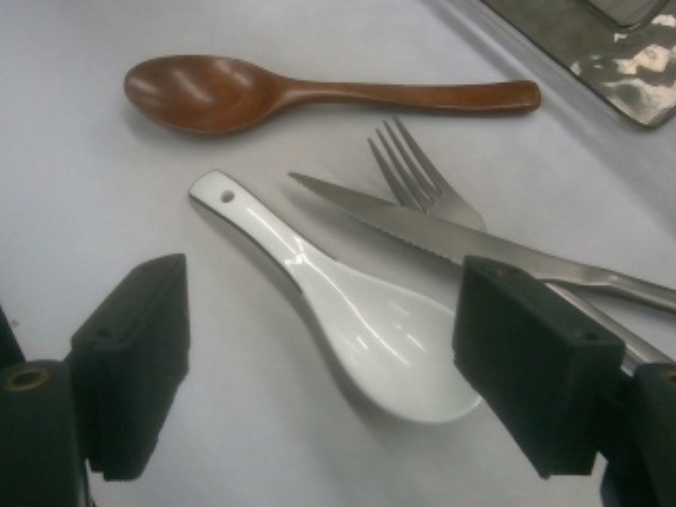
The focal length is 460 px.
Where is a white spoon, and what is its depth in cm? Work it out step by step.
Pixel: (385, 324)
Endpoints: (242, 186), (467, 411)
Span in the image = sqrt((467 - 242)^2 + (411 - 186)^2) = 318 px
Actual span ≈ 11.8 cm
Depth = focal length * actual span / span in the image = 460 * 11.8 / 318 = 17.1 cm
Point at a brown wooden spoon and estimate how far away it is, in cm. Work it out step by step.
Pixel: (201, 94)
Endpoints: (127, 94), (539, 94)
Span in the image = 539 - 127 = 412 px
Actual span ≈ 18.1 cm
Depth = focal length * actual span / span in the image = 460 * 18.1 / 412 = 20.2 cm
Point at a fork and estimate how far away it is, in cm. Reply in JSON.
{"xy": [421, 189], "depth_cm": 18.9}
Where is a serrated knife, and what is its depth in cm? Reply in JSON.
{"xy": [434, 235], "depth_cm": 17.7}
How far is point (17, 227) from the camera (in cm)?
19.2
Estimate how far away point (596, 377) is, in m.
0.067
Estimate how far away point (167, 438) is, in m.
0.162
